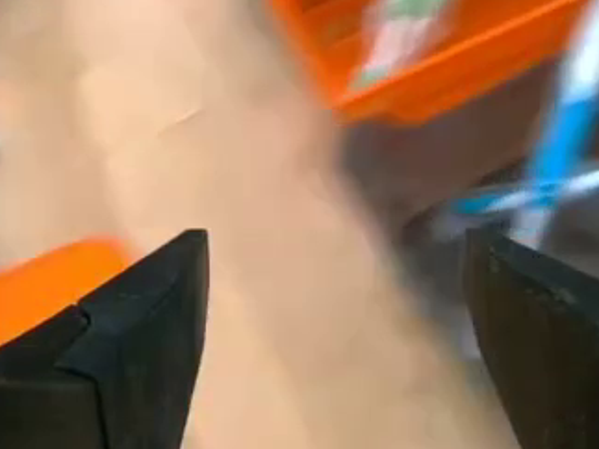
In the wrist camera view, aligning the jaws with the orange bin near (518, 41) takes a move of 108 millimetres to the right and 2 millimetres up.
